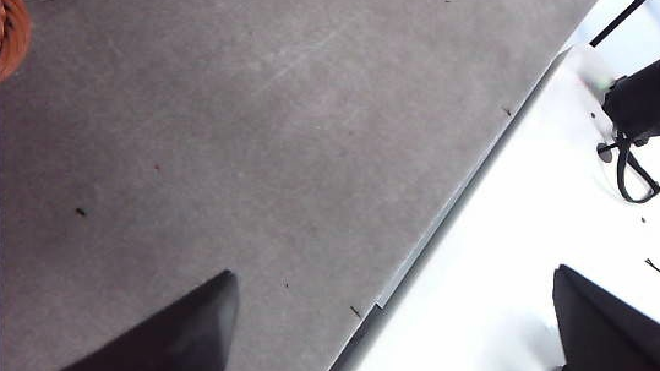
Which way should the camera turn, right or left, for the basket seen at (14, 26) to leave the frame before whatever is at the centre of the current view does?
Right.
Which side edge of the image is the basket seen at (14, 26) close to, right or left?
Left.
